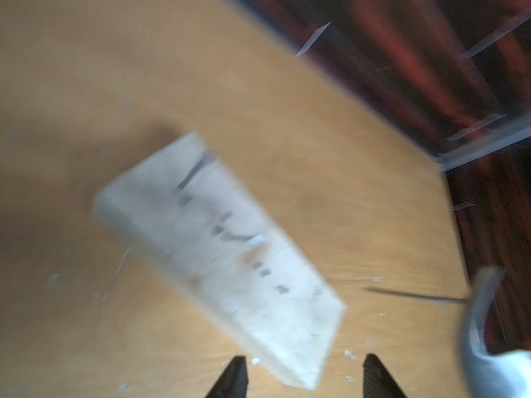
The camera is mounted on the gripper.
- Give me the in-plane correction for aiming the gripper at the hammer at column 517, row 381. No need to be exact.
- Needs 12 cm right and 4 cm down to point at the hammer at column 517, row 381.
- How far does the hand have to reach forward to get level with the hammer at column 517, row 381? No need to be exact.
- 2 cm along the approach axis.
